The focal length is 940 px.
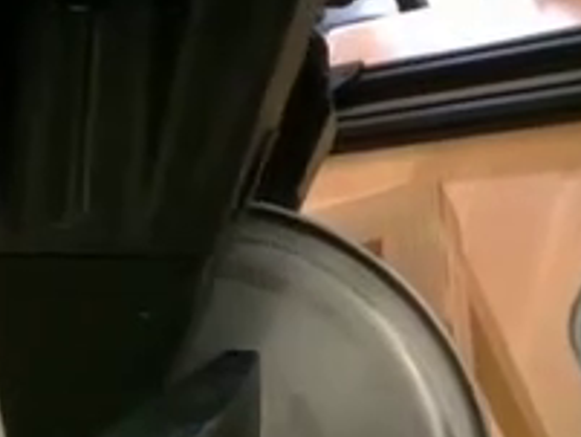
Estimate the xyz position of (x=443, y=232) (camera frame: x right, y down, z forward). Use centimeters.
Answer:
(3.8, 0.3, 22.6)

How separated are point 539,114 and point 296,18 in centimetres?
45.4

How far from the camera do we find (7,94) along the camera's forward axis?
0.350 ft

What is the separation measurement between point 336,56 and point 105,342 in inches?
23.84

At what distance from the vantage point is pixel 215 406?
3.41 inches

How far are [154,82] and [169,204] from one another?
0.013 meters

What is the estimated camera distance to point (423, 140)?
1.875 ft

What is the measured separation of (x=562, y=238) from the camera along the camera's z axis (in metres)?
0.455

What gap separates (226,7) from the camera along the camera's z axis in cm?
10.2

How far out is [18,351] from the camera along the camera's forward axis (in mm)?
105

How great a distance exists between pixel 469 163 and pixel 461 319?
33.2cm

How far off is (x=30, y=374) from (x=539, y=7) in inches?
22.59

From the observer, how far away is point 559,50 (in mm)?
555

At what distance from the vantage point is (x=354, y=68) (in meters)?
0.637

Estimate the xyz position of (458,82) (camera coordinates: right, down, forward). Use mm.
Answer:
(109, -87, 596)

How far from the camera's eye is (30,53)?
10.7 cm

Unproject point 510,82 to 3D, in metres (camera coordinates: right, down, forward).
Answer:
(0.137, -0.085, 0.575)
